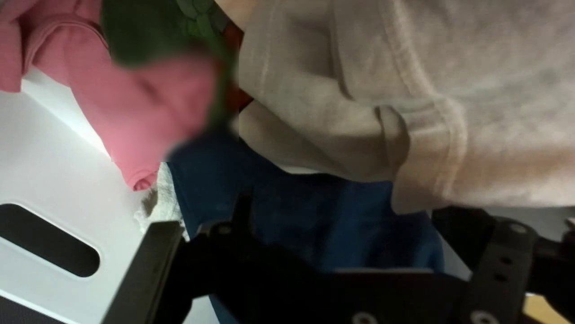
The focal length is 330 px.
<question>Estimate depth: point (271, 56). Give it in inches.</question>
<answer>Point (271, 56) sits about 5.8 inches away.</answer>
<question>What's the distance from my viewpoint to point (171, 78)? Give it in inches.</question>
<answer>Close to 10.0 inches.</answer>
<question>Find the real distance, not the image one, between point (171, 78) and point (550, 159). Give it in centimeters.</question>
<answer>~23.9 centimeters</answer>
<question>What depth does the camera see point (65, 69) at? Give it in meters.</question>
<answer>Its depth is about 0.275 meters.</answer>
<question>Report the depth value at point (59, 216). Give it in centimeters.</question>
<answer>The depth is 30.3 centimeters.</answer>
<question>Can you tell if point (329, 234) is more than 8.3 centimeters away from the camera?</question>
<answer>Yep.</answer>
